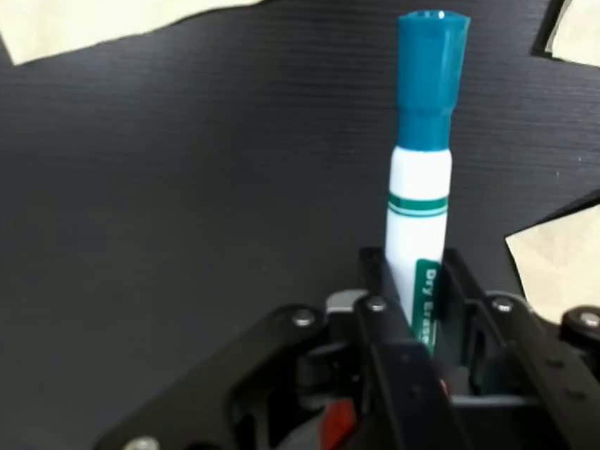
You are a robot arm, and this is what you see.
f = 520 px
Query: Report the depth value at the marker near (421,178). In centimetres, please. Digits only.
Result: 14.2
Query: In terms of depth, which comes first from the camera: the surface at (147,317) or the surface at (216,32)?
Result: surface at (216,32)
Query: Can you tell me which is farther away, the surface at (495,371) or the surface at (146,302)?
Result: surface at (146,302)
Query: Taking depth into account, what's the distance between the marker near (421,178) and the surface at (361,156) in centimetres? Digits only.
Result: 12.0
